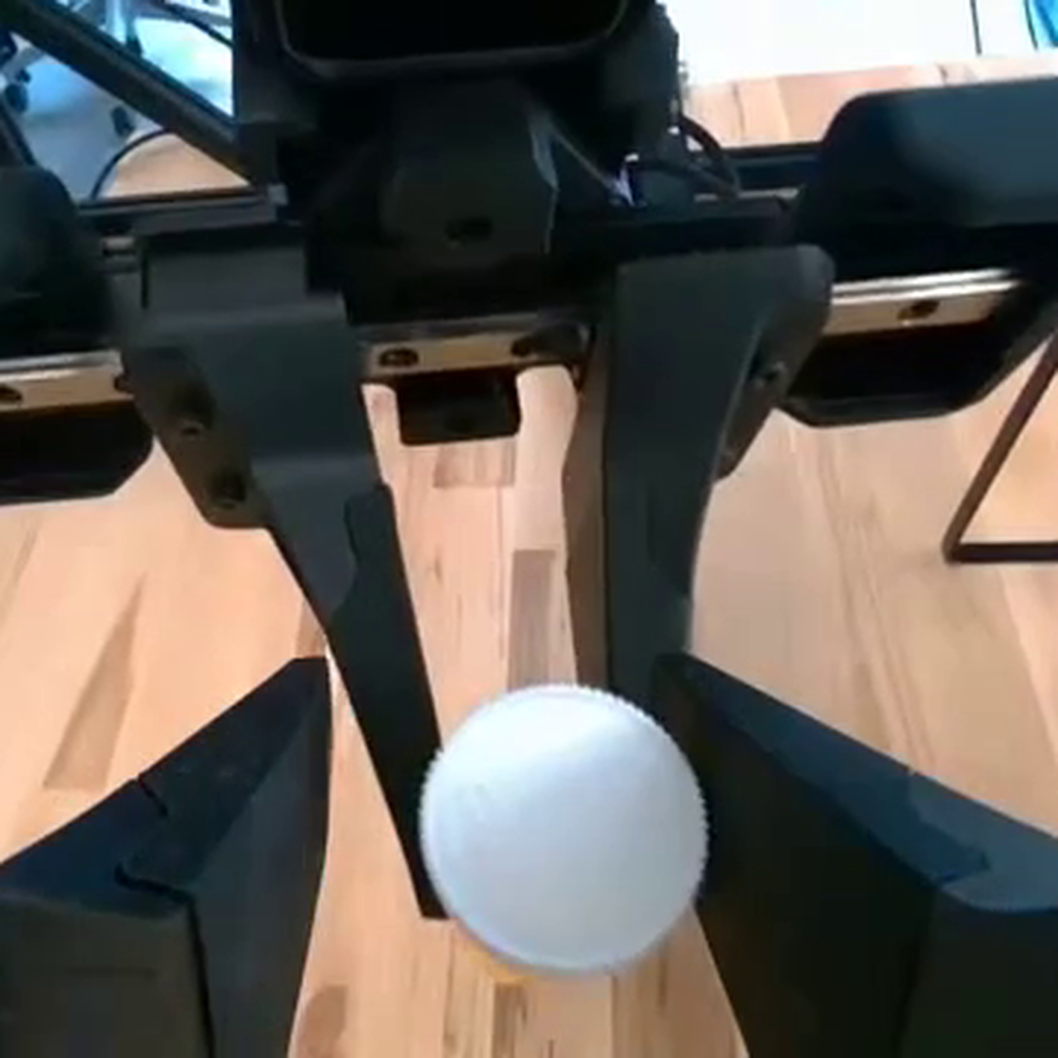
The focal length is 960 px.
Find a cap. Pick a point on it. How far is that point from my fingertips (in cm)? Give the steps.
Where the fingertips would meet: pixel (507, 691), depth ≈ 10.9 cm
Cap: pixel (565, 830), depth ≈ 8.7 cm
Ahead = object depth - fingertip depth = 8.7 - 10.9 = -2.2 cm
Right of the fingertips ≈ 0.3 cm
Down from the fingertips ≈ 0.9 cm
Straight-line distance = √(ahead² + right² + down²) = √((-2.2)² + 0.3² + 0.9²) = 2.4 cm
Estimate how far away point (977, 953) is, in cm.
5.4
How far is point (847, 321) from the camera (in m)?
0.144
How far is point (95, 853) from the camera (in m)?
0.063
